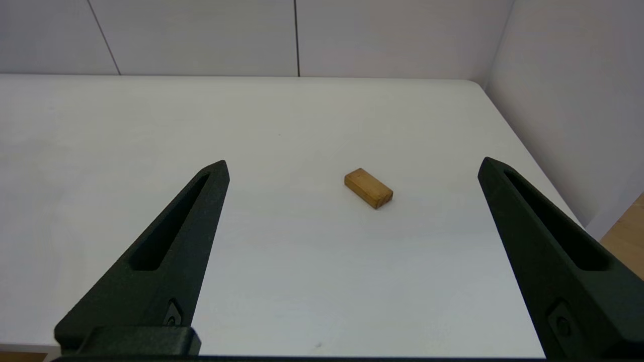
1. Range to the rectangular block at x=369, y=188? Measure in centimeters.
approx. 39.3 cm
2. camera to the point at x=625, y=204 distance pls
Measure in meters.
approx. 0.355 m
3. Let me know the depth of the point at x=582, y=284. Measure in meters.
approx. 0.070 m
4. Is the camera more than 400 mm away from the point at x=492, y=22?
yes
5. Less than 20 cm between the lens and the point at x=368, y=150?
no
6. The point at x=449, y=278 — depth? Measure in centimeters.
approx. 31.2 cm
